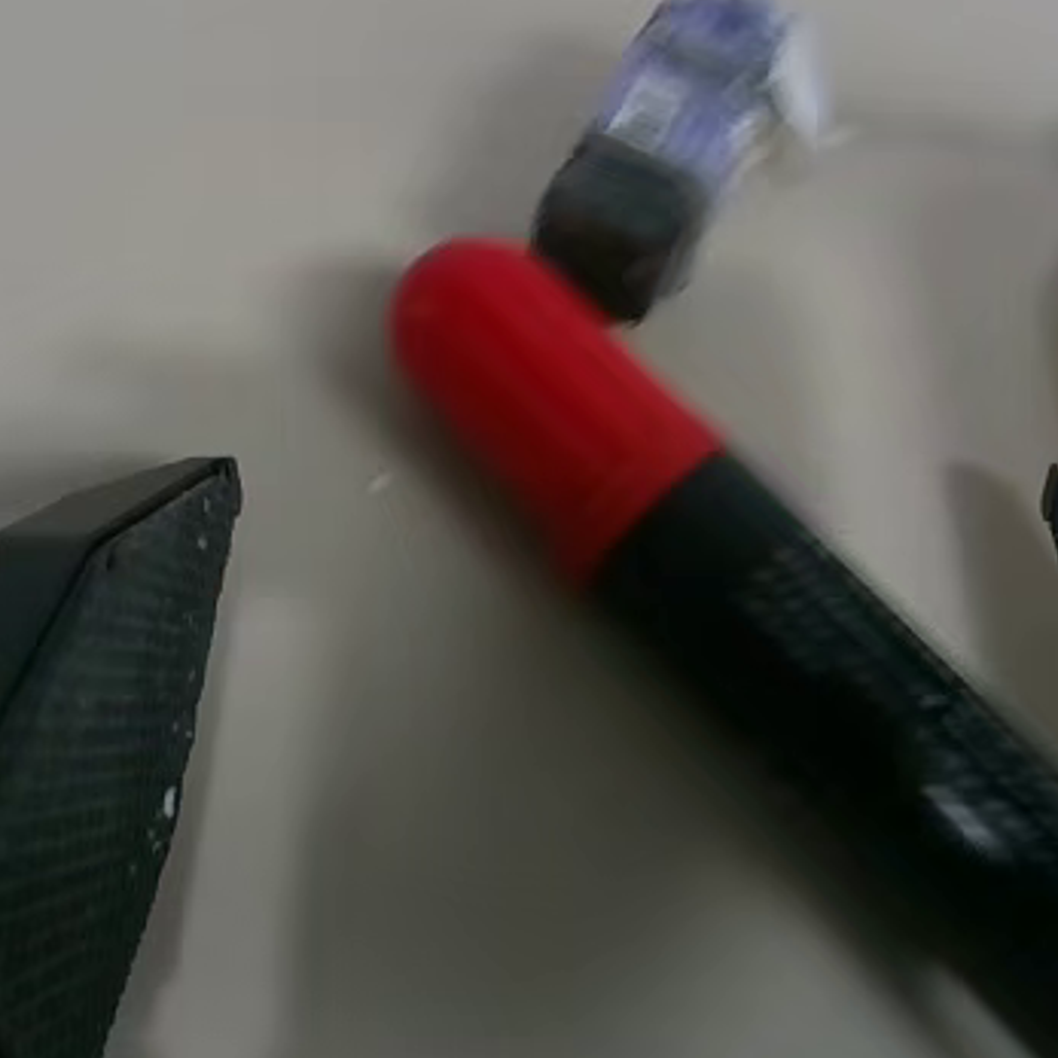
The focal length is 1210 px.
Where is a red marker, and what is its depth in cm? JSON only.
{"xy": [943, 806], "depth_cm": 9.1}
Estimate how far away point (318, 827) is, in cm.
9.4
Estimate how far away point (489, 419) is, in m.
0.105
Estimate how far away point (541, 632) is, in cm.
10.7
